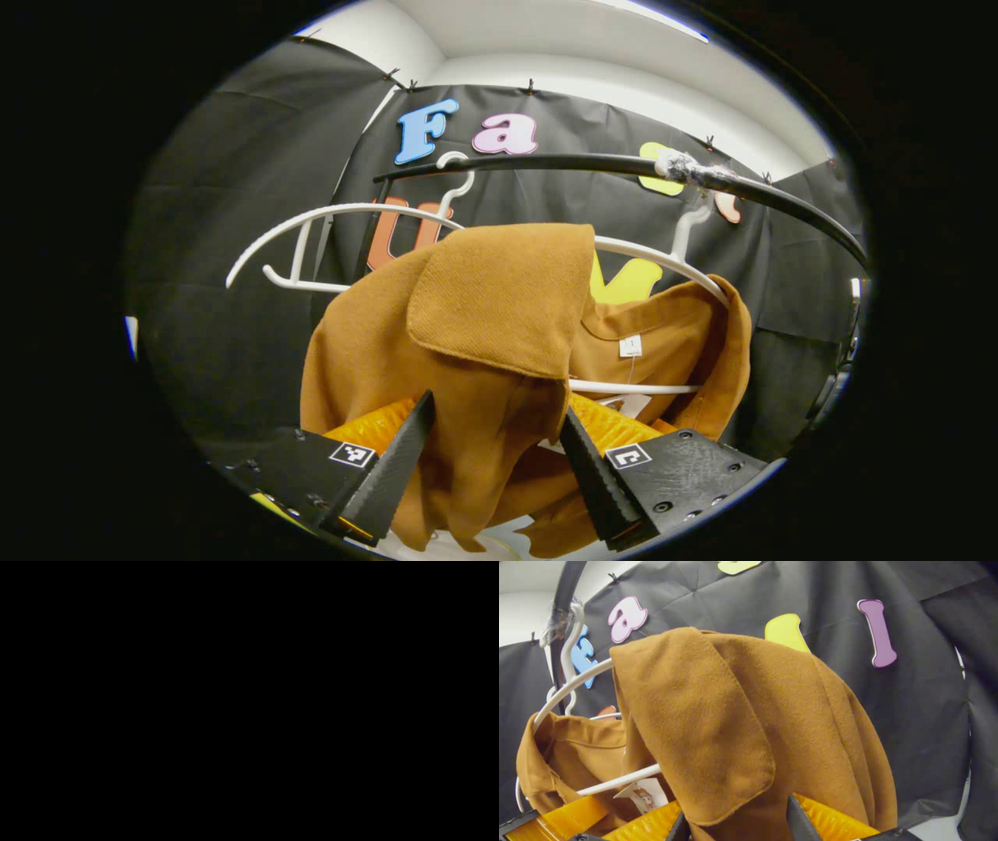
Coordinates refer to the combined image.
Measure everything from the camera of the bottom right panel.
### Determine the distance from the point at x=863, y=730 to the fabric at x=742, y=738. A rough figure will do.
about 95 millimetres

### Can you tell how far the fabric at x=742, y=738 is from the camera? A rough figure will do.
about 111 millimetres

### Distance of the point at x=764, y=764 from the lens? A rough figure will do.
about 114 millimetres

### Would you say the point at x=836, y=656 sits under 310 millimetres away from the camera? Reply YES or NO.
NO

### Find the distance between the point at x=595, y=839 and the point at x=764, y=764. A rough figure will do.
about 103 millimetres

### distance from camera to the point at x=595, y=839? A rough figure will do.
about 51 millimetres

